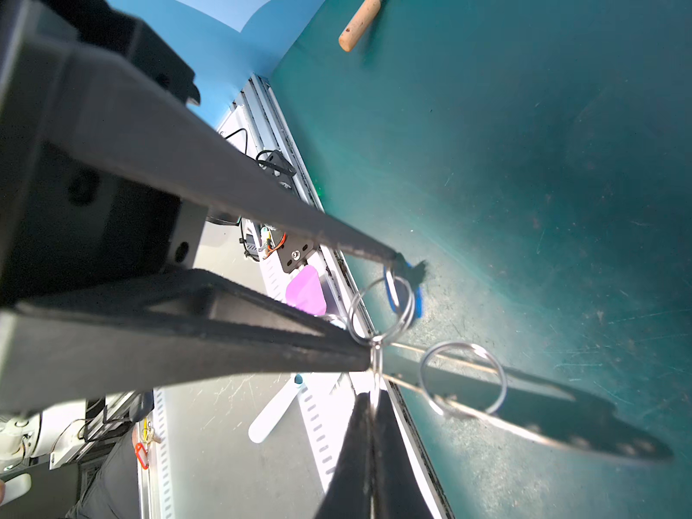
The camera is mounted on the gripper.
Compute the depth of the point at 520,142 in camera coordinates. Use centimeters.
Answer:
26.6
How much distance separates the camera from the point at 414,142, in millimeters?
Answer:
342
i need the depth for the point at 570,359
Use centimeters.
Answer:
22.7
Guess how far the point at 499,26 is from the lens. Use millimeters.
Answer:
291
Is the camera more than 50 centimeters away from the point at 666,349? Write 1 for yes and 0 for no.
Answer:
0
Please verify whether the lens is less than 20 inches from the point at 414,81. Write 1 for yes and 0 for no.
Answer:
1
